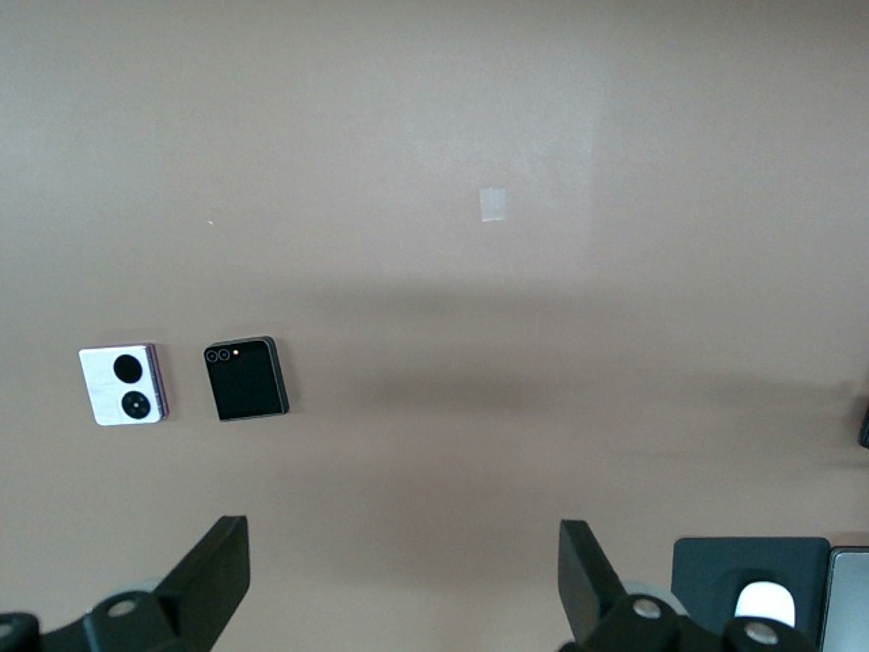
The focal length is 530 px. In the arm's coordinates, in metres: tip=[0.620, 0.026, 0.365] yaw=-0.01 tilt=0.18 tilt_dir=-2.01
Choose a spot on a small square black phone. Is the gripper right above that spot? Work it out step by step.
Small square black phone: at (242, 367)
Spot straight below the gripper: (455, 302)
Error right in the image ≈ -0.220 m
Error up in the image ≈ -0.064 m
Image right, in the arm's axes = (cos(yaw), sin(yaw)) = (cos(-0.01), sin(-0.01)) = (1.000, -0.010)
Image up, in the arm's axes = (-sin(yaw), cos(yaw)) = (0.010, 1.000)
Move = error right × image right + error up × image up = -0.220 × (1.000, -0.010) + (-0.064) × (0.010, 1.000) = (-0.221, -0.062) m
Goal = tip + move = (0.620, 0.026) + (-0.221, -0.062) = (0.399, -0.036) m
Distance to move = √((-0.221)² + (-0.062)²) = 0.230 m
Lined up (within 0.02 m)? 0.230 ≥ 0.02, so no
